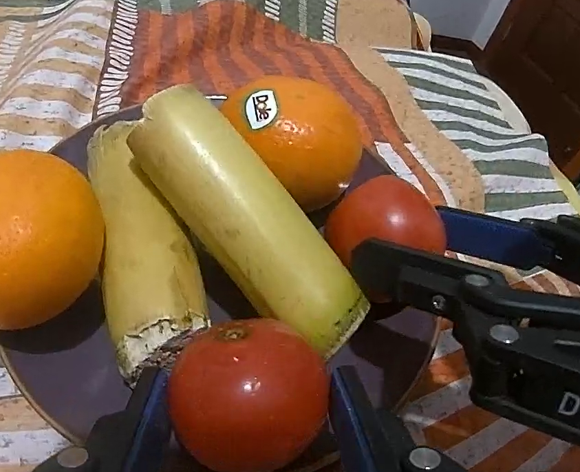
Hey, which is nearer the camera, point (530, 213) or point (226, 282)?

point (226, 282)

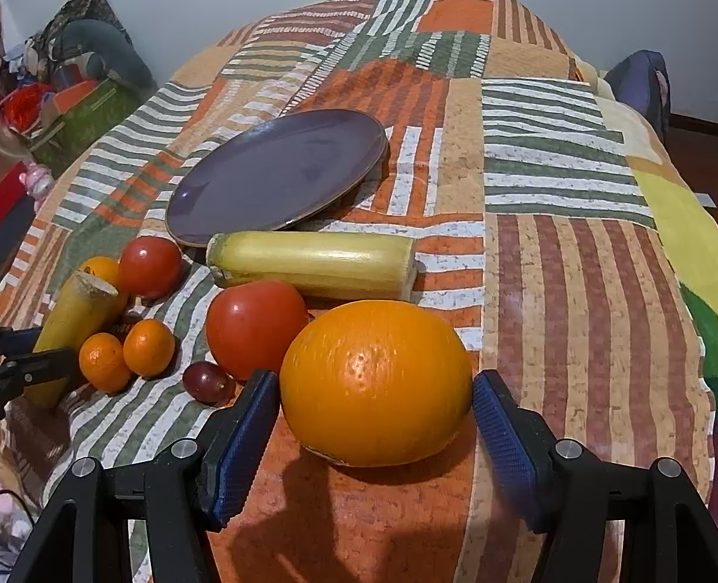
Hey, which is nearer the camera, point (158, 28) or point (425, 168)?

point (425, 168)

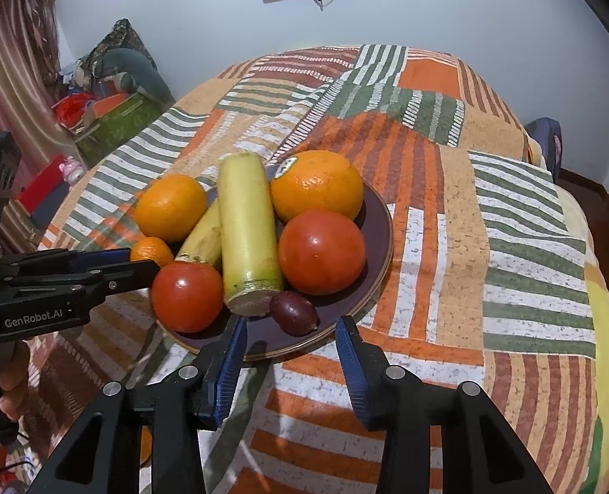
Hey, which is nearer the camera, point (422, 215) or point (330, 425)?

point (330, 425)

